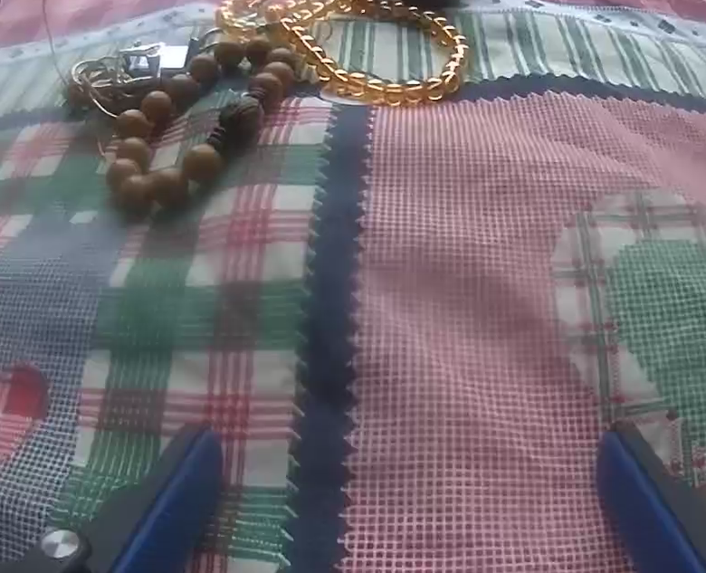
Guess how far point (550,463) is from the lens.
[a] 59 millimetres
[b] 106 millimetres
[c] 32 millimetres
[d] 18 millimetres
b
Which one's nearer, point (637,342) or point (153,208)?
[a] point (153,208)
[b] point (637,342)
b
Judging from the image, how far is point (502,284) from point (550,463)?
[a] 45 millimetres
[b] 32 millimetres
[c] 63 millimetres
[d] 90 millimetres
a
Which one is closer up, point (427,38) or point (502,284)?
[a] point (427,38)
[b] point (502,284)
b
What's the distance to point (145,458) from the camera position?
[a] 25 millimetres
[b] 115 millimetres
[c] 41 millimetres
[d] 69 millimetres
b
